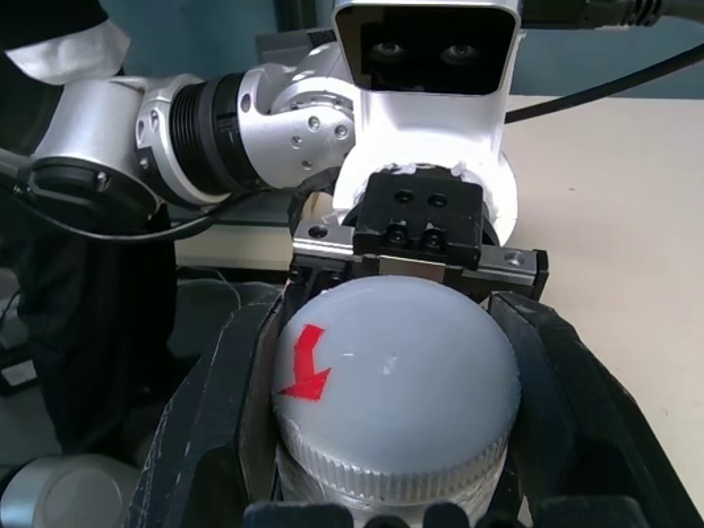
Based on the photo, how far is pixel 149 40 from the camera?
140.9 centimetres

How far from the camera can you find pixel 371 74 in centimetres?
16.6

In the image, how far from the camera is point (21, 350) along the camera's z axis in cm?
105.6

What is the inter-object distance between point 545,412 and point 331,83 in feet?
0.59

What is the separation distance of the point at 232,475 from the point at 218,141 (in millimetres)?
201

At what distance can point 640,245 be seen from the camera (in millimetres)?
424

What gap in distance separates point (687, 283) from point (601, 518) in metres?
0.39

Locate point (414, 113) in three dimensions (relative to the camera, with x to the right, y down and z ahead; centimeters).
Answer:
(2.2, -5.3, 18.7)

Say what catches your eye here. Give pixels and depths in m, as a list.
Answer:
- cap (396, 387): 0.099 m

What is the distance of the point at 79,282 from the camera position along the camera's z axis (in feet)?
2.42

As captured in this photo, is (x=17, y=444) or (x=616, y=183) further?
(x=17, y=444)

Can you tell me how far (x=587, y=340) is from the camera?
34.6cm

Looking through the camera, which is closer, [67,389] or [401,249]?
[401,249]

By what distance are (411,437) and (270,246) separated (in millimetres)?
1167

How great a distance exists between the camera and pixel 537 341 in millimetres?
104

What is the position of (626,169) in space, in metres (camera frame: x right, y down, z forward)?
(0.272, -0.094, 0.520)

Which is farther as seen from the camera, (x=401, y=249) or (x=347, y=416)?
(x=401, y=249)

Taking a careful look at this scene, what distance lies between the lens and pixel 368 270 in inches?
6.57
